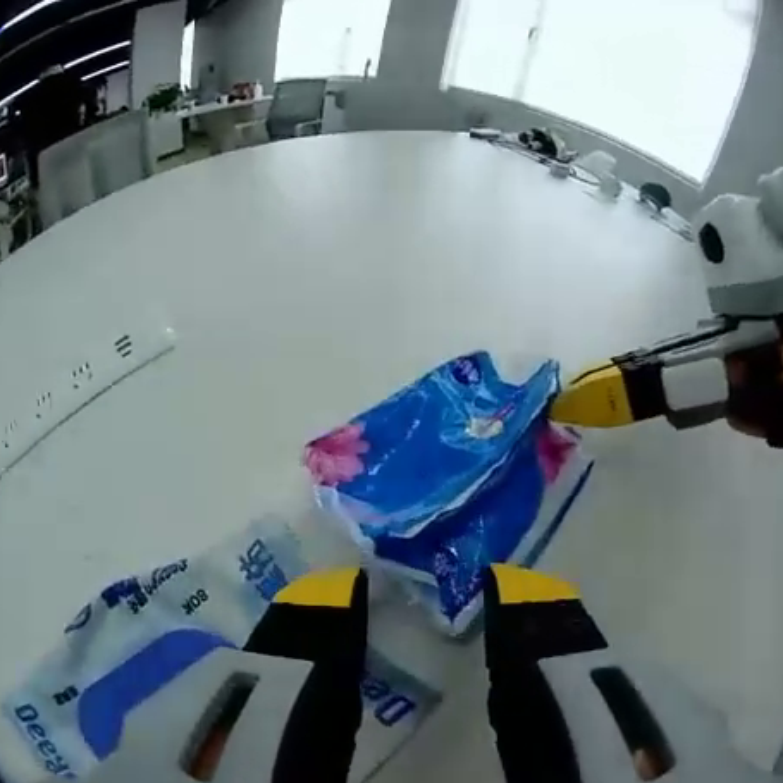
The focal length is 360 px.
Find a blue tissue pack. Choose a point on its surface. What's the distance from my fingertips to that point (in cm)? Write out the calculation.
Where the fingertips would meet: at (419, 549), depth: about 12.4 cm
Blue tissue pack: at (451, 480), depth: about 15.3 cm
Ahead = object depth - fingertip depth = 15.3 - 12.4 = 2.9 cm
Right of the fingertips: about 1.3 cm
Down from the fingertips: about -2.0 cm
Straight-line distance = sqrt(ahead^2 + right^2 + down^2) = sqrt(2.9^2 + 1.3^2 + (-2.0)^2) = 3.8 cm
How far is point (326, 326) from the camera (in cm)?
23.9
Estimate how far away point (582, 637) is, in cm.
6.9
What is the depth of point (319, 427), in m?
0.188
